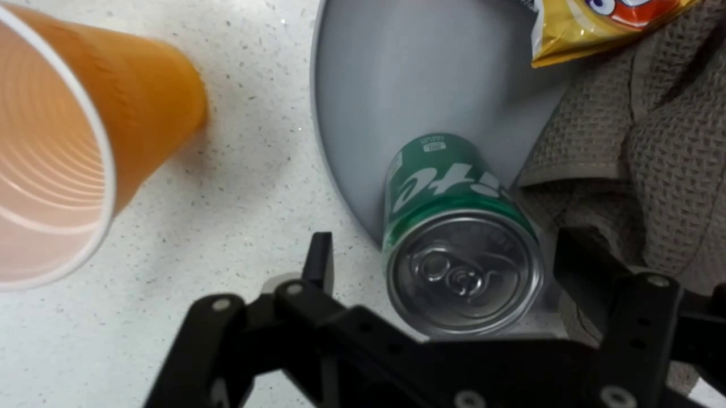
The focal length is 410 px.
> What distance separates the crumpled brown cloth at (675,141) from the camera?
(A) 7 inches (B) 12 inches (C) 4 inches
A
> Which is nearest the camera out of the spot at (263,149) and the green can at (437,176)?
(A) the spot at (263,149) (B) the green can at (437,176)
B
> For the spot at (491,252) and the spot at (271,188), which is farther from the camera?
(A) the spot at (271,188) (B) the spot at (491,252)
A
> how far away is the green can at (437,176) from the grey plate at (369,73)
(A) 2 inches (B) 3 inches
B
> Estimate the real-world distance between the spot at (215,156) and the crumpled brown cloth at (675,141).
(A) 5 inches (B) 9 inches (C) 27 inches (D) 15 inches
B
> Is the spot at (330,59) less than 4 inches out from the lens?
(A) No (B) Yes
A
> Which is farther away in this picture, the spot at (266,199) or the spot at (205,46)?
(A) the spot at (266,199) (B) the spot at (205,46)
A
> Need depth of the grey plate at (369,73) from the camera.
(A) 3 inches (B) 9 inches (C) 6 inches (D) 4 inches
B
